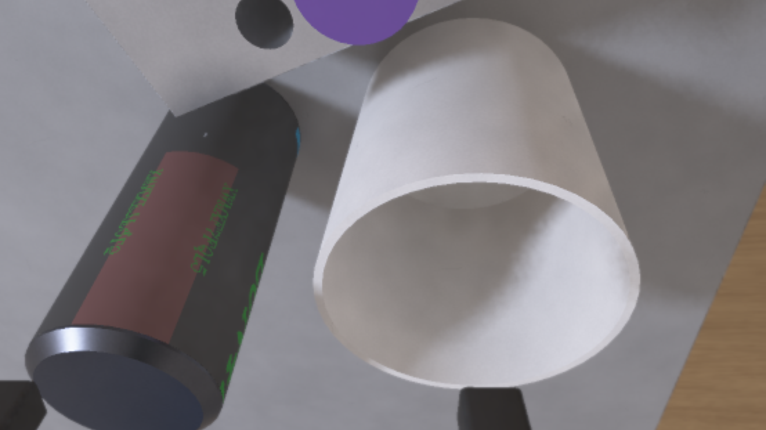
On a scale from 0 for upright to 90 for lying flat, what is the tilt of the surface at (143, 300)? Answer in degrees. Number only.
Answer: 0
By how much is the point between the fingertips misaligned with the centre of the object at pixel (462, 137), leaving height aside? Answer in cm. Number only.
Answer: 6.9
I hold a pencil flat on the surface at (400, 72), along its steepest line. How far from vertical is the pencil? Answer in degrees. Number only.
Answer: 3
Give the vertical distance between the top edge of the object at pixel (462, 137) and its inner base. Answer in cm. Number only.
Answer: 8.8
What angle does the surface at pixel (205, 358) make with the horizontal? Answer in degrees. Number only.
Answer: 89
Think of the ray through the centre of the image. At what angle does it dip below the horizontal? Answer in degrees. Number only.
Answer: 49
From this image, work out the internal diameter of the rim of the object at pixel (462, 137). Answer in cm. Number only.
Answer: 8.8
